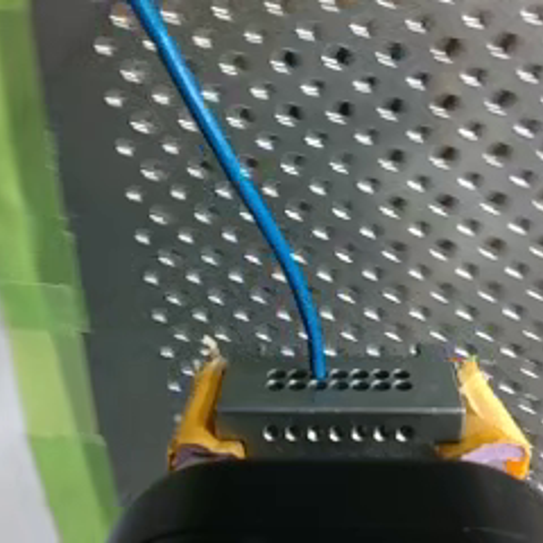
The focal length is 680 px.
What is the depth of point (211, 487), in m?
0.079
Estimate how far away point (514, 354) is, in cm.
30.6
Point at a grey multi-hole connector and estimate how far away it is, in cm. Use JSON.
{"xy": [383, 410], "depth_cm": 11.1}
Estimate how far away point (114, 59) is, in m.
0.268
